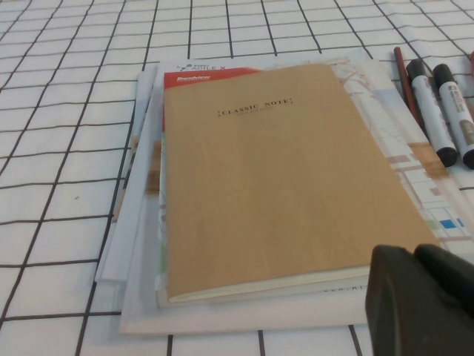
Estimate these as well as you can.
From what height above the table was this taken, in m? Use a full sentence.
The lens's height over the table is 0.218 meters.

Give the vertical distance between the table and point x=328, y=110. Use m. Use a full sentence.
Measured up from the table, point x=328, y=110 is at 0.037 meters.

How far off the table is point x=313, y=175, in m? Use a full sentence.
Point x=313, y=175 is 0.036 meters above the table.

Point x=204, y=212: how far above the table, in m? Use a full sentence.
Measured up from the table, point x=204, y=212 is at 0.034 meters.

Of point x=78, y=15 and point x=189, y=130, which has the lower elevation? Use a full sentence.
Of point x=78, y=15 and point x=189, y=130, point x=78, y=15 is lower.

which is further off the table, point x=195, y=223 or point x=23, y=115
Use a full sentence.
The one that's higher is point x=195, y=223.

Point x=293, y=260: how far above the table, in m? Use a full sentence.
Point x=293, y=260 is 0.036 meters above the table.

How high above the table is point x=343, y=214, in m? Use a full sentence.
Measured up from the table, point x=343, y=214 is at 0.036 meters.

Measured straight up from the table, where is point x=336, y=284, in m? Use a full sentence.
Point x=336, y=284 is 0.016 meters above the table.

